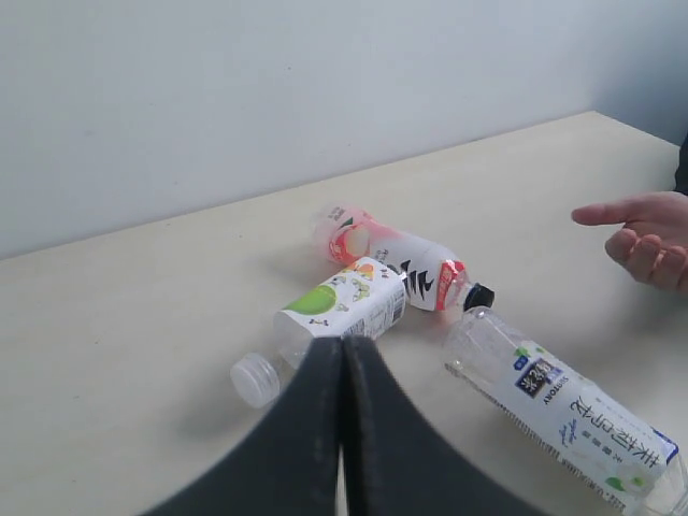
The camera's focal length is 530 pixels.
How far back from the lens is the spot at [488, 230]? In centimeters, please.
65.9
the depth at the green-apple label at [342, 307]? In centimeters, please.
44.9
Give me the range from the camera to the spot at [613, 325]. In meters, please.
0.532
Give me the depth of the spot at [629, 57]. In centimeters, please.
95.9
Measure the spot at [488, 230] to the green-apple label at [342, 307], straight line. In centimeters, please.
28.6
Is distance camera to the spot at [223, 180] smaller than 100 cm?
Yes
